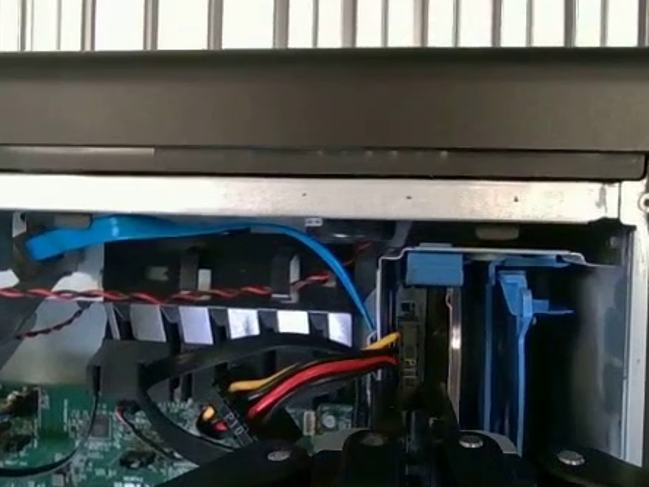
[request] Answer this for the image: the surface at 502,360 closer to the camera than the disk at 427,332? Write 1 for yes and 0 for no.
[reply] 0
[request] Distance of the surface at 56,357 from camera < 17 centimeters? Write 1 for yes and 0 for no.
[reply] 0
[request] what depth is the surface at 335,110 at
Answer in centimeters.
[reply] ~15.5 centimeters.
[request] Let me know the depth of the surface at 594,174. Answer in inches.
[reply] ~5.7 inches.
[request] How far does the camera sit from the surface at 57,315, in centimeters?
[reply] ~27.3 centimeters.
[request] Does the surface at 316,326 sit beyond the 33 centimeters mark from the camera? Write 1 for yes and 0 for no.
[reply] 0
